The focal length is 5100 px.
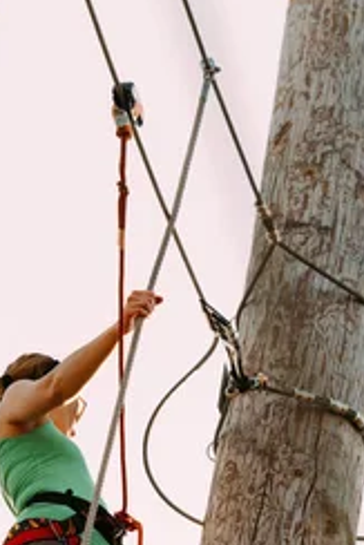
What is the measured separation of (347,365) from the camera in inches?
432

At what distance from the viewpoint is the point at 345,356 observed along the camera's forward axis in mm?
10993

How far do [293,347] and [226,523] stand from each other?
2.33ft

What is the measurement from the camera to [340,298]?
439 inches

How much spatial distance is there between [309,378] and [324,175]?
853 mm

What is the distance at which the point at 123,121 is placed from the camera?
1174cm

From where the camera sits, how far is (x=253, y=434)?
10.7 m

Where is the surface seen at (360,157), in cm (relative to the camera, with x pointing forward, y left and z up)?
(1166, -41, 26)

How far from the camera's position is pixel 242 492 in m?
10.5

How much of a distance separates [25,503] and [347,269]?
1090 mm

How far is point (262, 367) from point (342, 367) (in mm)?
173

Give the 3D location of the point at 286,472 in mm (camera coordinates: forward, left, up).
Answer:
(10522, -216, -412)

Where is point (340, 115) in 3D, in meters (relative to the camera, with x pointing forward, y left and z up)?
(11.81, -0.37, 0.36)

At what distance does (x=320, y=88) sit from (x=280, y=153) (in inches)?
7.8

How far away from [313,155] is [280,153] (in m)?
0.19

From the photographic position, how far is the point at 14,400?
1062cm

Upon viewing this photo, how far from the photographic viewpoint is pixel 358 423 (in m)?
10.8

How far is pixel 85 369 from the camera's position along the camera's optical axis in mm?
10223
